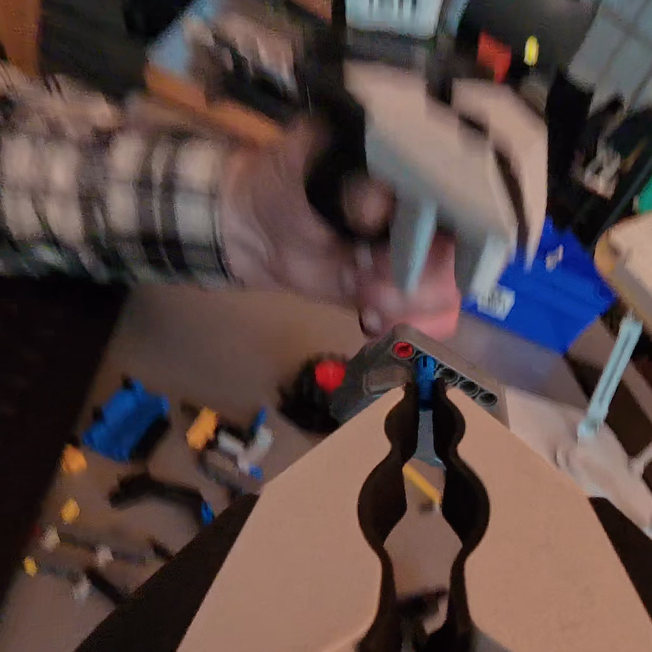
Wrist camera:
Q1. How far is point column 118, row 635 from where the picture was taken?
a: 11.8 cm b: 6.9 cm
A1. b: 6.9 cm

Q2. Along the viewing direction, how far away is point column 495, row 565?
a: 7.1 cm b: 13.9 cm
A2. a: 7.1 cm

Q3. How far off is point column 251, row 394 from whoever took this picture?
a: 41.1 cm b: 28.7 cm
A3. a: 41.1 cm

